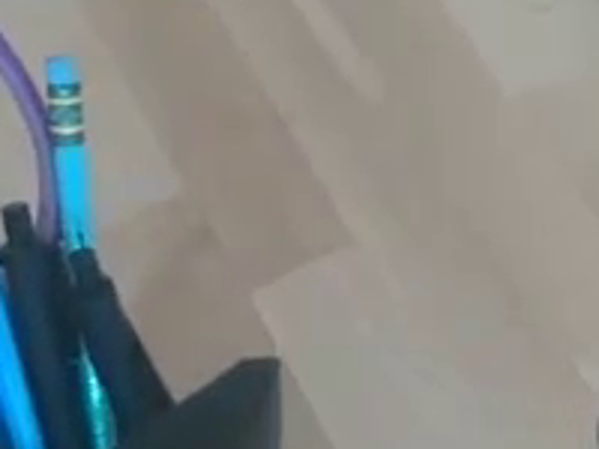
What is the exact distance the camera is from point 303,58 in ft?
1.330

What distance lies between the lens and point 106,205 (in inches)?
14.34

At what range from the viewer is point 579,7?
0.434 m

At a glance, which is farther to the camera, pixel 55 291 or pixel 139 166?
pixel 139 166

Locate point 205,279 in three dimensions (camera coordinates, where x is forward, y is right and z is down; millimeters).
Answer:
(353, -33, 20)

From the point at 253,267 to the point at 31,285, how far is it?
5.39 inches

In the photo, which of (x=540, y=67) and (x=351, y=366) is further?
(x=540, y=67)

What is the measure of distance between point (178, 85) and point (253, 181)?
52 millimetres

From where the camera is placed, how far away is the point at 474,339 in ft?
1.155

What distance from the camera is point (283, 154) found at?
1.253 ft

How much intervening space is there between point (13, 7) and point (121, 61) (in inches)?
1.99

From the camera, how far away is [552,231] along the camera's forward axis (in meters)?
0.377

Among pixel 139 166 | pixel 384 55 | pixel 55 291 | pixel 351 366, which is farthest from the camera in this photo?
pixel 384 55

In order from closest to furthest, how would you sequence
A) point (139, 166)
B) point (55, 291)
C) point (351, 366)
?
point (55, 291) < point (351, 366) < point (139, 166)

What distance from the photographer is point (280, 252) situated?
0.361 meters

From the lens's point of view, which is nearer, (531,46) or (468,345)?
(468,345)

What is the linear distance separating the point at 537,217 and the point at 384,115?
7.4 centimetres

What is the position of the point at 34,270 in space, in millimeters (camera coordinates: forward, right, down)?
(227, -61, 11)

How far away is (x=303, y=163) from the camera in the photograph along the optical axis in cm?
38.1

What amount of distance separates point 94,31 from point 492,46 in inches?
6.57

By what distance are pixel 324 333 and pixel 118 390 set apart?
12.2 centimetres

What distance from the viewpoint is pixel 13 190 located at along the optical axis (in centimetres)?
36.3

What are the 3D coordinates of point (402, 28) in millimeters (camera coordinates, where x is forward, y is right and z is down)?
(419, 45, -84)
